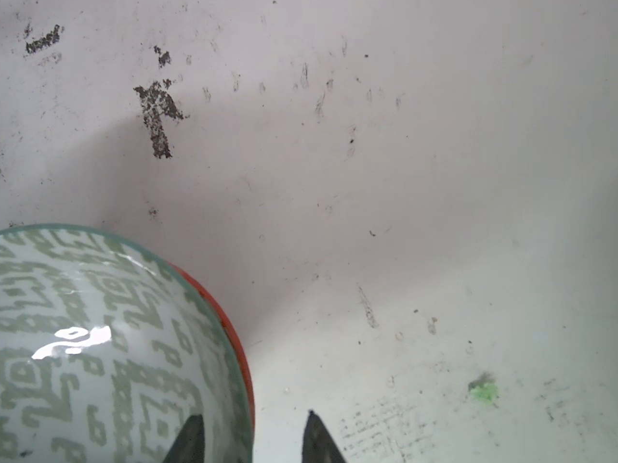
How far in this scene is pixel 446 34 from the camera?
0.213 metres

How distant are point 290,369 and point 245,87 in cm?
15.4

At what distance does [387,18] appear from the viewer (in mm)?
211

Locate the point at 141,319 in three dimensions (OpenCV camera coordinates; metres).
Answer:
(-0.063, 0.031, 0.112)

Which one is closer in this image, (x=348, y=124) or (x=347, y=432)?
(x=347, y=432)

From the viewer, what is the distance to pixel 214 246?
0.579 feet

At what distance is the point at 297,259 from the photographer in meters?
0.180

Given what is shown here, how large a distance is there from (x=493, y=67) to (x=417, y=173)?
0.247 feet

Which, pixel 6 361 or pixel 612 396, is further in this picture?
pixel 612 396

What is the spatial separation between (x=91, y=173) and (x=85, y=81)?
57 millimetres

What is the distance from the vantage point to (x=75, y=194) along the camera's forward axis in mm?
173

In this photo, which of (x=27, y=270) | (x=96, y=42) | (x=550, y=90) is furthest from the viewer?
(x=550, y=90)

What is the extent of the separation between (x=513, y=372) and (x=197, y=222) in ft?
0.591

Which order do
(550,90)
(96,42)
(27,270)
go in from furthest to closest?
1. (550,90)
2. (96,42)
3. (27,270)

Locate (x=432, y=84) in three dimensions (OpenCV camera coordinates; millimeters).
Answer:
(68, -79, 206)

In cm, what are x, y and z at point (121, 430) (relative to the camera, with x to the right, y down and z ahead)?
(-7.4, 7.4, 11.4)

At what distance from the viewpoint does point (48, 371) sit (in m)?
0.111

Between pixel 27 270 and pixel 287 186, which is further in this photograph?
pixel 287 186

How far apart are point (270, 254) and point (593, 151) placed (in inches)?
7.19

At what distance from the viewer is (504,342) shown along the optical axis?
7.23 inches

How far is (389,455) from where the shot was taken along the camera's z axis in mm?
168

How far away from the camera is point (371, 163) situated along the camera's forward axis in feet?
0.637

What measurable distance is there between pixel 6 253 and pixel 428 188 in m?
0.192
